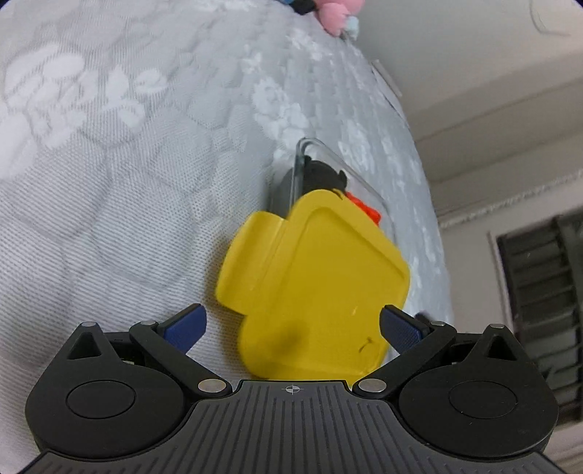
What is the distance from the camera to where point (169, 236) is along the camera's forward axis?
0.173 metres

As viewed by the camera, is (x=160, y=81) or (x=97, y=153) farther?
(x=160, y=81)

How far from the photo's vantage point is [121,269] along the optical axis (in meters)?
0.141

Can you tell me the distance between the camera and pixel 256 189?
252 mm

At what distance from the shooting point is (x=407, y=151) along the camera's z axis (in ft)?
2.930

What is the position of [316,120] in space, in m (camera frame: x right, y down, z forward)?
(0.040, -0.187, 0.396)

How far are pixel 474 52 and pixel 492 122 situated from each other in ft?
1.663

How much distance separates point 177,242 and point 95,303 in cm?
7.2

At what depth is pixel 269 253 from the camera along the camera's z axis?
0.556 ft

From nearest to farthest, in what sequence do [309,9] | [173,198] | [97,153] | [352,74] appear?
[97,153] → [173,198] → [309,9] → [352,74]

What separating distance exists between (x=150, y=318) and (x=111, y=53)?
220 mm

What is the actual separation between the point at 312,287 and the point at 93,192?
163 mm

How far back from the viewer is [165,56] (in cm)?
20.0

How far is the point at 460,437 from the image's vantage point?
0.121 ft

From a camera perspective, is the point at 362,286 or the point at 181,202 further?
the point at 362,286

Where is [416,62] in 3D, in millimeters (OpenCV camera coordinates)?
(623, -884, 1044)

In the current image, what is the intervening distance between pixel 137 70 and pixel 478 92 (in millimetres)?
1608

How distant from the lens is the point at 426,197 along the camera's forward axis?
2.981 ft

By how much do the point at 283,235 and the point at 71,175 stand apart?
14.5cm

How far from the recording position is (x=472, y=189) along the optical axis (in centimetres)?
154.7

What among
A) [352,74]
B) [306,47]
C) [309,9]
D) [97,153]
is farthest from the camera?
[352,74]

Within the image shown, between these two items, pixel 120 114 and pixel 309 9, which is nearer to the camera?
pixel 120 114

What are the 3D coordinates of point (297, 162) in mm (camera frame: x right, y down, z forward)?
(5, -68, 230)
